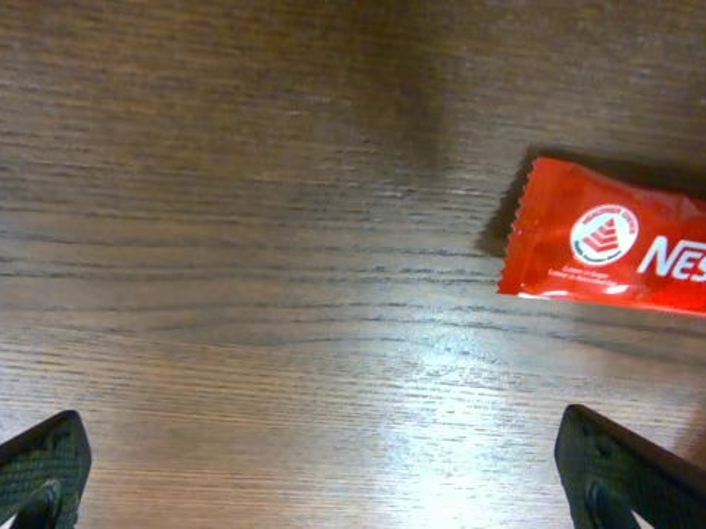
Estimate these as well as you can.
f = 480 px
The estimated depth of the spot at pixel (696, 494) from the camera is 6.4 cm.
The estimated depth of the spot at pixel (150, 33) from the camera is 9.0 cm.
The spot at pixel (421, 127) sits 10.6 cm from the camera.
